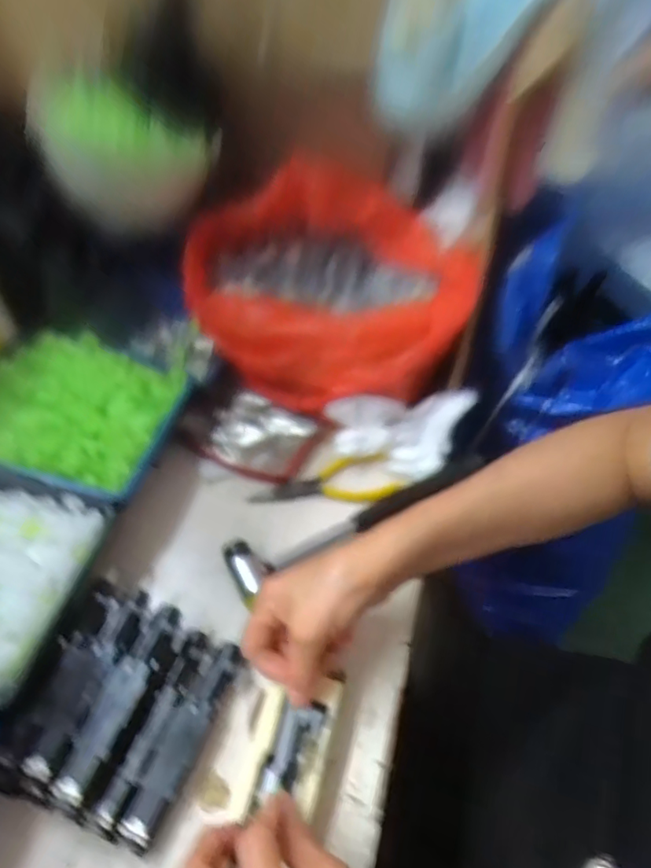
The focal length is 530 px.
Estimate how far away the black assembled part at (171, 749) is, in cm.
33.1
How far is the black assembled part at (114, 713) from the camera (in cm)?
32.7
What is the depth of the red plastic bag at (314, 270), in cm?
49.6
